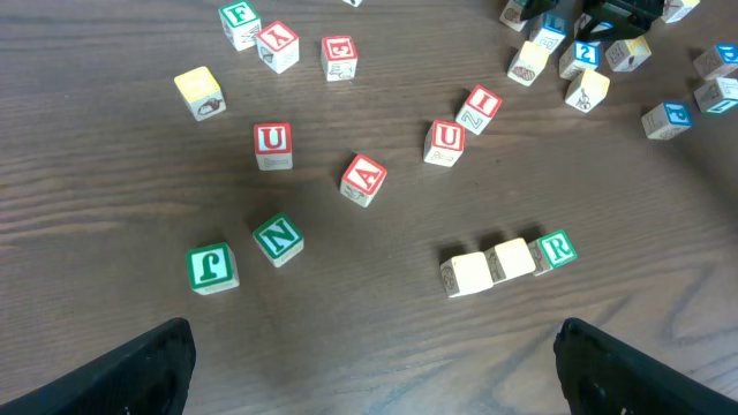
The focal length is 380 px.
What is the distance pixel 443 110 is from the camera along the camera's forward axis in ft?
1.294

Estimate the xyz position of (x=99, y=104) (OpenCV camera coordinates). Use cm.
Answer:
(-24.5, -9.4, 33.4)

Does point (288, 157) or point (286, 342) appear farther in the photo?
point (288, 157)

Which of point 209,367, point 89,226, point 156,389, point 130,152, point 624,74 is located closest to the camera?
point 156,389

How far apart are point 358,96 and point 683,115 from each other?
0.361 meters

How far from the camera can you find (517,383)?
1.010 feet

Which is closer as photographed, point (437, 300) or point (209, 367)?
point (209, 367)

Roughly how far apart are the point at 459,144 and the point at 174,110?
0.265m

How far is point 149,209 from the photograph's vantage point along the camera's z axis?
30.8 cm

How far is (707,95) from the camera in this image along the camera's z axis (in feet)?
1.492

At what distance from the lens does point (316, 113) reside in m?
0.367

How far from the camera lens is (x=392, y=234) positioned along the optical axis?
1.100ft

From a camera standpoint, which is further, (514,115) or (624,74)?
(624,74)

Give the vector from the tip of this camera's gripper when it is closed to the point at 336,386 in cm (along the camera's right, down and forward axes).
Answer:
(-2.6, 10.2, 18.8)

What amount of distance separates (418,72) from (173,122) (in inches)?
9.88

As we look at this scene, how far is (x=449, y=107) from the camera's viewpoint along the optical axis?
0.397 meters

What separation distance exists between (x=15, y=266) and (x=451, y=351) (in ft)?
1.120

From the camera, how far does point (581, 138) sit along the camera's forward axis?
16.29 inches

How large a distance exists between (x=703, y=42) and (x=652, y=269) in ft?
1.225

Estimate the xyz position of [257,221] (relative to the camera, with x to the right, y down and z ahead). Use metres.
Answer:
(-0.097, 0.012, 0.319)

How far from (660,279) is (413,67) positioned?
0.331 metres

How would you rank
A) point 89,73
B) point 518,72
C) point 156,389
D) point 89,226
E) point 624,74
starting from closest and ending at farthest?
point 156,389 < point 89,226 < point 89,73 < point 518,72 < point 624,74

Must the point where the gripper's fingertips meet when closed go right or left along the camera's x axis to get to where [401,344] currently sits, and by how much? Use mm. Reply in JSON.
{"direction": "right", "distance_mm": 26}

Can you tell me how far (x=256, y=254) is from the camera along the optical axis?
0.310 m

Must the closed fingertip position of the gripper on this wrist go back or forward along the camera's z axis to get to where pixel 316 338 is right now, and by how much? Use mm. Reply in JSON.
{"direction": "forward", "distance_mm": 198}

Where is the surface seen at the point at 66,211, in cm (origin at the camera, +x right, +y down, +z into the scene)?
(-24.5, 0.3, 29.7)

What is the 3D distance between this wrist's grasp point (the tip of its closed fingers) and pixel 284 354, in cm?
21.6
